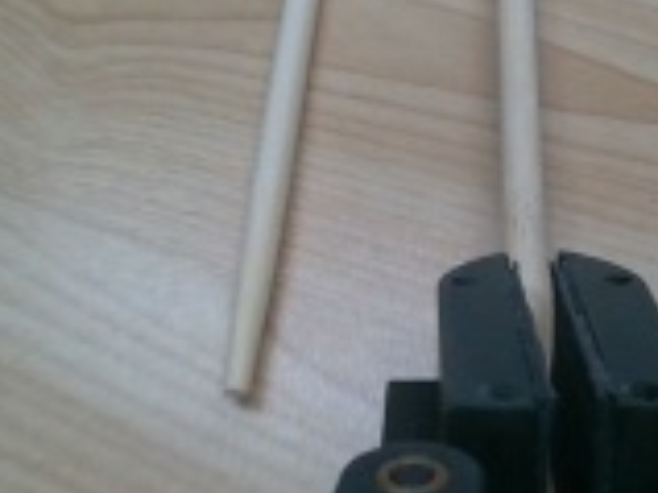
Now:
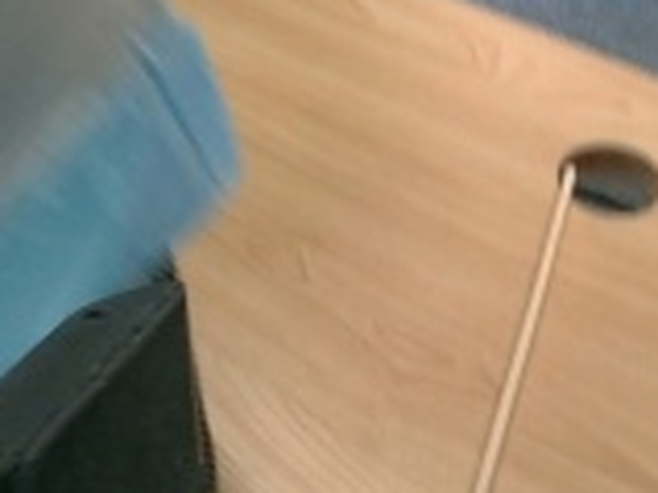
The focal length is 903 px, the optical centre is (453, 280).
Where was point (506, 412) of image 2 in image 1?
[305, 31]
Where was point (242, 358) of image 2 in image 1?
out of view
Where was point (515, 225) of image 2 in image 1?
out of view
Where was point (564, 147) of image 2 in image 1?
out of view
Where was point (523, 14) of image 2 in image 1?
out of view
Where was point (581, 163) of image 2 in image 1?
out of view
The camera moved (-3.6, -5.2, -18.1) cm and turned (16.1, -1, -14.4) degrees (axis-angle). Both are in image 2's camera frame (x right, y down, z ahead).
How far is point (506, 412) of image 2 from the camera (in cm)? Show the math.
Same point in image 1: (305, 31)
Lens distortion: small
Corrected for the turn = (305, 31) rotated by (-16.1, 1, 14.4) degrees = (359, 263)
Shift in y = 263 - 412 = -149 px
Pixels from centre = 263 - 280 = -17 px
Depth = (focal length × move down - pixels from centre × move ahead) / shift = (903 × (-5.2) - (-17) × (-18.1)) / (-149) = (-4695.6 - 307.7) / (-149) = -5003.3 / (-149) = 33.6 cm
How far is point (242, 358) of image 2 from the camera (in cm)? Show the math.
Same point in image 1: out of view, so can't triangulate
Estimated depth ≈ 35.2 cm
